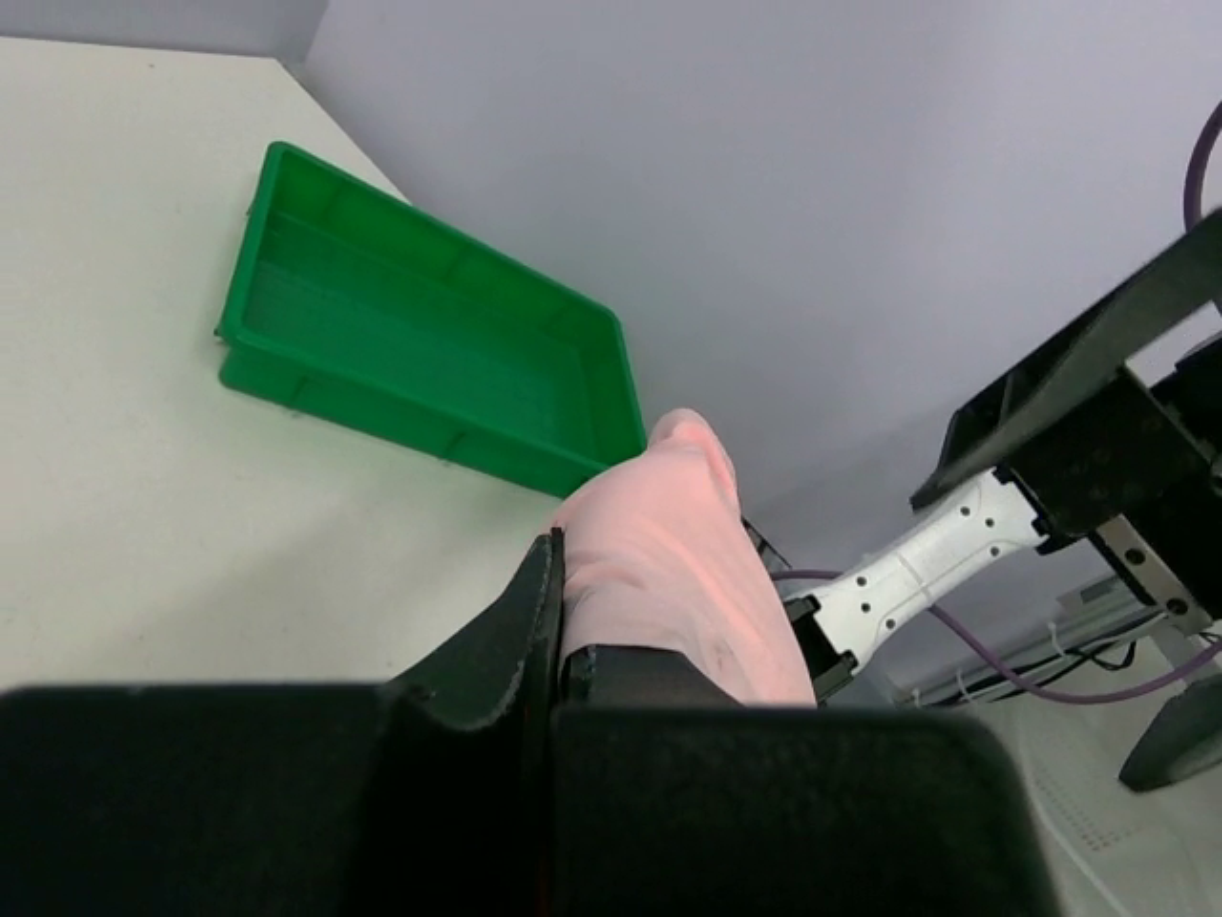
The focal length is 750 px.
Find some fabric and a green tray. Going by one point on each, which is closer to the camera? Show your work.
Fabric: pixel (669, 574), depth ≈ 13.6 cm
Green tray: pixel (371, 319), depth ≈ 65.1 cm
Depths: 13.6 < 65.1
Closer: fabric
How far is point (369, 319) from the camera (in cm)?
65.1
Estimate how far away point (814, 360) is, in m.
0.750
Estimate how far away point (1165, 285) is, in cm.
21.0
